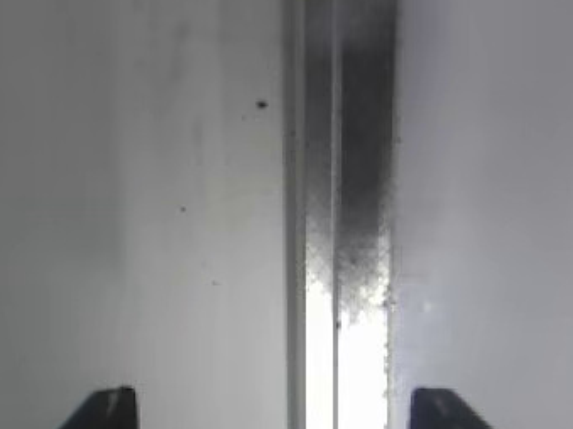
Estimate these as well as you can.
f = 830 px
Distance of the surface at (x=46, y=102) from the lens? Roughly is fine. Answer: 6 inches
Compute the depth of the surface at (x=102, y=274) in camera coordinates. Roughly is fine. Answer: 6 inches
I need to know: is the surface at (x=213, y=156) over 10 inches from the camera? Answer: no
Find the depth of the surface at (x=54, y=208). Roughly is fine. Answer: 6 inches
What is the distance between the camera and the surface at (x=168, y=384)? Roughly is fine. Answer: 7 inches
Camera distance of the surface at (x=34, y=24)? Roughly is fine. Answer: 6 inches
